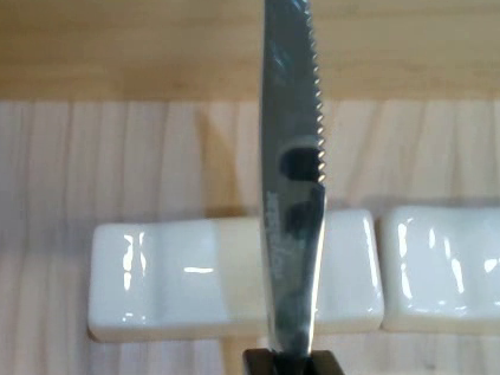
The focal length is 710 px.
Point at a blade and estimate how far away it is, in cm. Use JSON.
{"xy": [292, 128], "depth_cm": 15.2}
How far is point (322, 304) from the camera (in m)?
0.252
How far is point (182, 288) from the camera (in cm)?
25.9
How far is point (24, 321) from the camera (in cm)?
28.4
